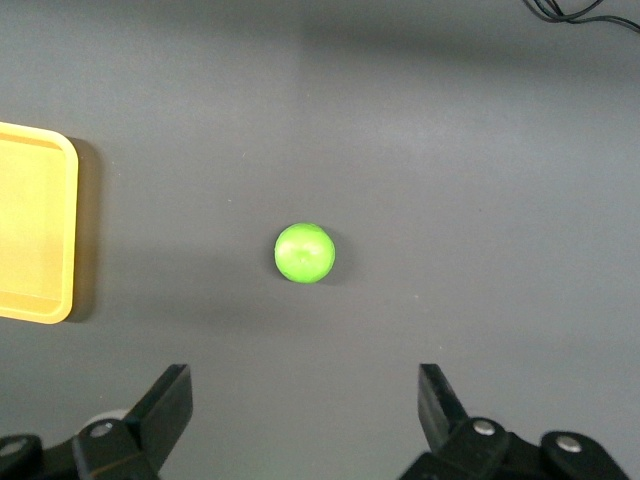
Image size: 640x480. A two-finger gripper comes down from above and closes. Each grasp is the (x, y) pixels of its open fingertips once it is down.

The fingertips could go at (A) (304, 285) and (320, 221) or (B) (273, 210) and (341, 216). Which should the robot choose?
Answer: A

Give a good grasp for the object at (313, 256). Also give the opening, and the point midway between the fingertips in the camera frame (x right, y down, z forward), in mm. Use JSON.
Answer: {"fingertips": [[271, 239], [338, 263]], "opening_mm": 90, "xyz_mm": [-22, 13, 492]}

